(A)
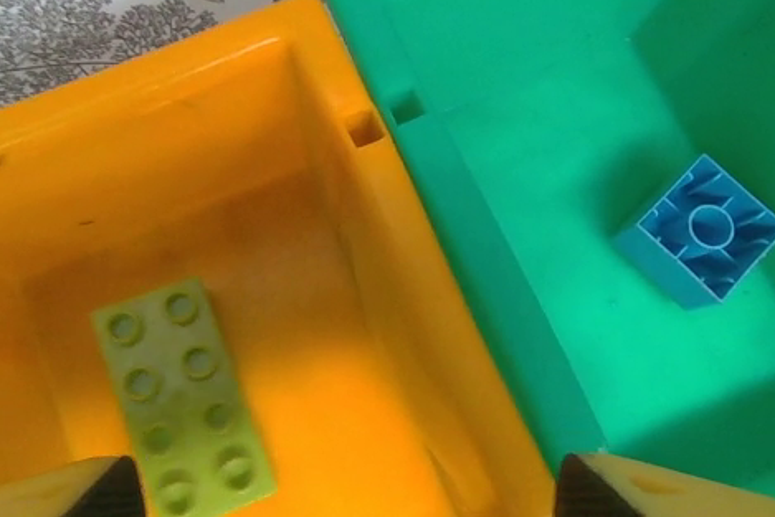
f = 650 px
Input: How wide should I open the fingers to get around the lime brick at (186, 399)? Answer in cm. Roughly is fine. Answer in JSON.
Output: {"answer_cm": 3}
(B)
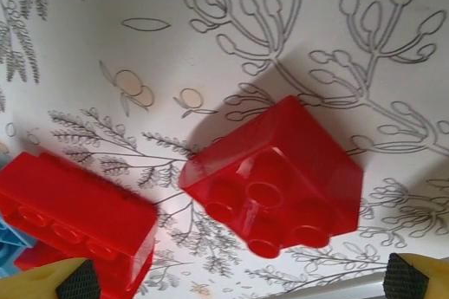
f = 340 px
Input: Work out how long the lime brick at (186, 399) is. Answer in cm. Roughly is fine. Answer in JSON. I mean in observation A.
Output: {"answer_cm": 6}
